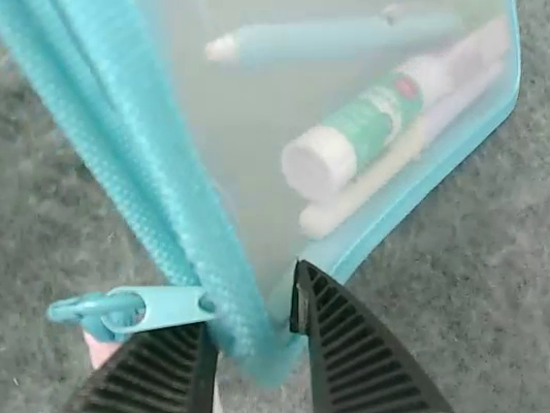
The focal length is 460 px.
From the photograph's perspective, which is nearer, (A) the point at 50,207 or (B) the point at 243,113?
(B) the point at 243,113

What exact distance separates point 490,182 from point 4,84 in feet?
0.72

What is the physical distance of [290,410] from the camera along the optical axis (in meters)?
0.20

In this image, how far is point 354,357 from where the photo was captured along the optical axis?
93mm

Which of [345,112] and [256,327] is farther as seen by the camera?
[345,112]

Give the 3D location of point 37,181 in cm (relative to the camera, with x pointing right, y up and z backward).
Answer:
(-9.6, 1.0, -19.6)

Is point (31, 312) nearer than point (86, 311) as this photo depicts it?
No

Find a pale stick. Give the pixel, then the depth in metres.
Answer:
[361,189], 0.178 metres

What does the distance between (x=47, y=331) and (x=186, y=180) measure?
128 millimetres

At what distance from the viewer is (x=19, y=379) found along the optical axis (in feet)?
0.61

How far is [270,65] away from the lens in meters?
0.16

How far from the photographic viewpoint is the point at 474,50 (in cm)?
20.6

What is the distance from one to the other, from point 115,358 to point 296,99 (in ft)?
0.36

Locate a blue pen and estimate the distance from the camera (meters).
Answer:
(341, 32), 0.177 meters

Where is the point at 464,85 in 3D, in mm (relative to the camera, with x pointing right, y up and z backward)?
(84, 54, -202)

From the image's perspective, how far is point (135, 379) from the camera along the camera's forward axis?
0.09m

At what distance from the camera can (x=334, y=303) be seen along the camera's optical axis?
11.0cm

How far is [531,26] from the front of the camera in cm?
23.2

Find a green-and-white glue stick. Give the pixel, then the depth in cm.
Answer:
(356, 136), 17.2 cm

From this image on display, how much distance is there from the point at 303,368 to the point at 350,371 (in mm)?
115
